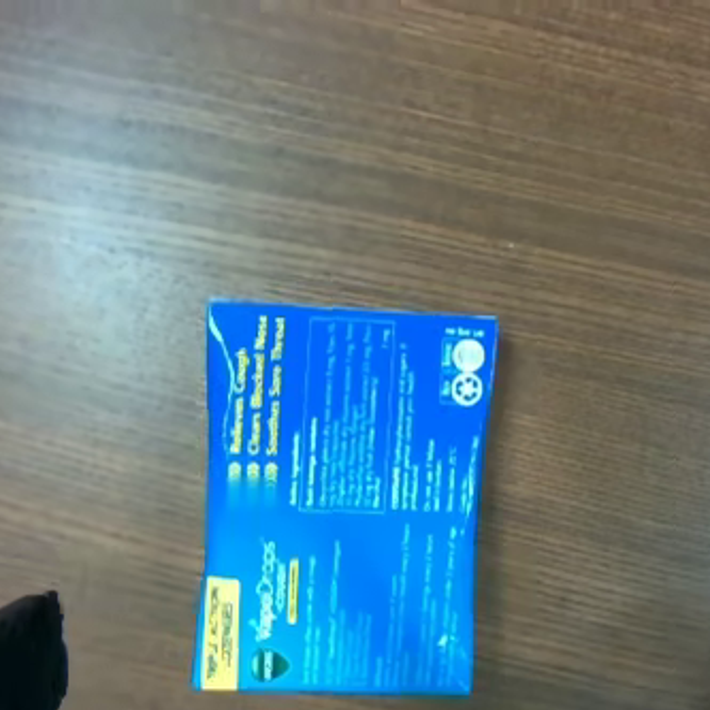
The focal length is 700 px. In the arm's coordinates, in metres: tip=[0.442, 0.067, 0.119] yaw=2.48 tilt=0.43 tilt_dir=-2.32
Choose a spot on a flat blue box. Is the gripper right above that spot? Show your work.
Flat blue box: pixel (348, 502)
Spot straight below the gripper: (382, 496)
Offset right in the image: about -0.009 m
Offset up in the image: about -0.002 m
Image right, in the arm's axes = (cos(yaw), sin(yaw)) = (cos(2.48), sin(2.48)) = (-0.789, 0.614)
Image up, in the arm's axes = (-sin(yaw), cos(yaw)) = (-0.614, -0.789)
Move = offset right * image right + offset up * image up = -0.009 * (-0.789, 0.614) + (-0.002) * (-0.614, -0.789) = (0.008, -0.004) m
Goal = tip + move = (0.442, 0.067) + (0.008, -0.004) = (0.450, 0.063) m
Length of the move = sqrt(0.008^2 + (-0.004)^2) = 0.009 m
Lined up (within 0.02 m)? 0.009 < 0.02, so yes
